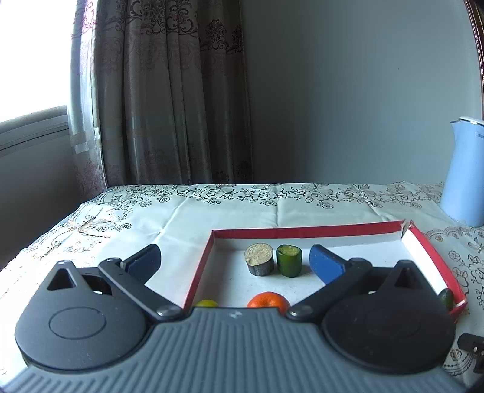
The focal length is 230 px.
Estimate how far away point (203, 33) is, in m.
0.91
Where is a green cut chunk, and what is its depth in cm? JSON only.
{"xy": [289, 259], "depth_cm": 25.5}
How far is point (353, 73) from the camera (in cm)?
83.3
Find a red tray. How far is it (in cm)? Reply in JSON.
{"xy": [305, 232], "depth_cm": 31.2}
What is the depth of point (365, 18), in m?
0.69
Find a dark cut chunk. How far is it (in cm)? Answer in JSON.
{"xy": [259, 259], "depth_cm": 25.9}
